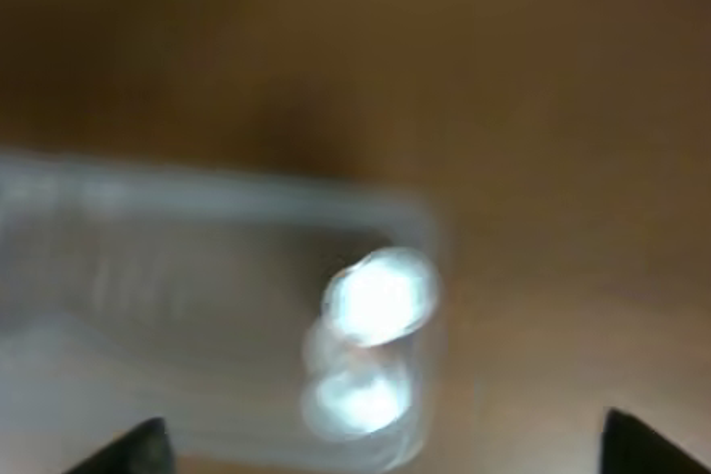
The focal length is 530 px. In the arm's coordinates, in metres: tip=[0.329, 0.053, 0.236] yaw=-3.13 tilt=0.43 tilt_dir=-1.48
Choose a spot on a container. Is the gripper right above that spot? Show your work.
Container: at (89, 291)
Going straight down, the gripper lands at: (381, 309)
Offset right in the image ≈ -0.200 m
Offset up in the image ≈ 0.010 m
Image right, in the arm's axes = (cos(yaw), sin(yaw)) = (cos(-3.13), sin(-3.13)) = (-1.000, -0.012)
Image up, in the arm's axes = (-sin(yaw), cos(yaw)) = (0.012, -1.000)
Move = offset right × image right + offset up × image up = -0.200 × (-1.000, -0.012) + 0.010 × (0.012, -1.000) = (0.200, -0.008) m
Target = tip + move = (0.329, 0.053) + (0.200, -0.008) = (0.529, 0.045) m
Distance to move = √(0.200² + (-0.008)²) = 0.200 m
Lined up (within 0.02 m)? 0.200 ≥ 0.02, so no
